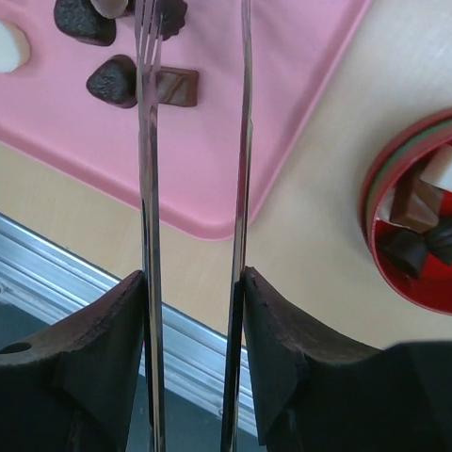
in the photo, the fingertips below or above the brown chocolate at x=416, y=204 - below
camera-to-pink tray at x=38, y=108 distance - 25.1 cm
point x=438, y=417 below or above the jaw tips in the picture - below
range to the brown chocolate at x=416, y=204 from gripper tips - 12.6 cm
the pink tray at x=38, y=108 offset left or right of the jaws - left: 11.0 cm
